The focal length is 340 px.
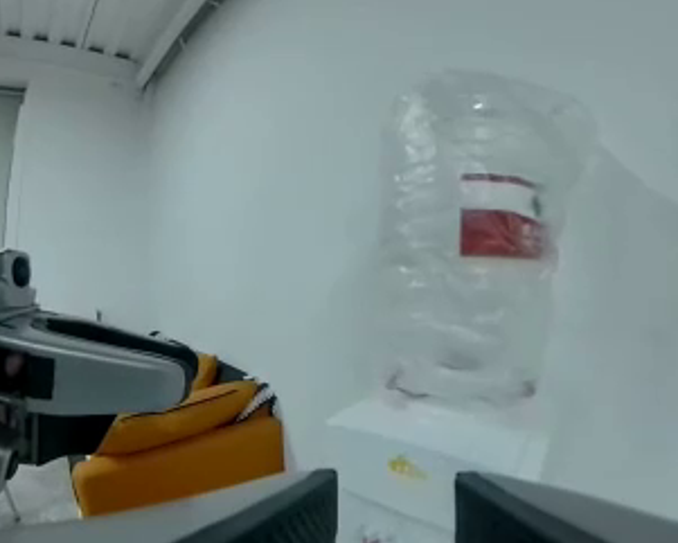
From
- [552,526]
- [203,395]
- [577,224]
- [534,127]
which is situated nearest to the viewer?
[552,526]

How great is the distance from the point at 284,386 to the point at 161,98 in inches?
104.07

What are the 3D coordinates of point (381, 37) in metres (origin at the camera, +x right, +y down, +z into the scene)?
(0.103, -0.665, 0.872)

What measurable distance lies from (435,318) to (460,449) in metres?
0.162

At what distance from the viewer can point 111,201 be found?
2.609 m

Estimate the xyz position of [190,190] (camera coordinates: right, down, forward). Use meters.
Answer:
(-0.824, -0.453, 1.844)

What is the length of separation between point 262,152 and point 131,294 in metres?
2.034

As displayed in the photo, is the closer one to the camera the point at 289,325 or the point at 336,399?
the point at 336,399

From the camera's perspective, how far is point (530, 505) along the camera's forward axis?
0.063 metres

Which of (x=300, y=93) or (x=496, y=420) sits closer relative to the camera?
(x=496, y=420)

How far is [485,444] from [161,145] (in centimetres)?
279.1

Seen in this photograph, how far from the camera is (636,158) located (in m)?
0.439

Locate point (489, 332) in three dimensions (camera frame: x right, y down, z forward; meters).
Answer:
(0.184, 0.073, 0.385)

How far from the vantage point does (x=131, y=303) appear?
2616mm

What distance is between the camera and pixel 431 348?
0.419 meters

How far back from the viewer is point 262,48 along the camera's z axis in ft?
4.483

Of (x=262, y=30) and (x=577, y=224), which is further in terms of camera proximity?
(x=262, y=30)

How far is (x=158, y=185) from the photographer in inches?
92.64

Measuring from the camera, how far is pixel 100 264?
98.97 inches

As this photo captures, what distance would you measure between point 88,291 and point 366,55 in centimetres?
265.5

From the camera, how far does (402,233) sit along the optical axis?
0.435 m

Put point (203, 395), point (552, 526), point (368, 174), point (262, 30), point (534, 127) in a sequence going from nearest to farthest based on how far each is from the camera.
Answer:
point (552, 526), point (534, 127), point (368, 174), point (203, 395), point (262, 30)

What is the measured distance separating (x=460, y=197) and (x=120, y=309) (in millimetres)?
2919
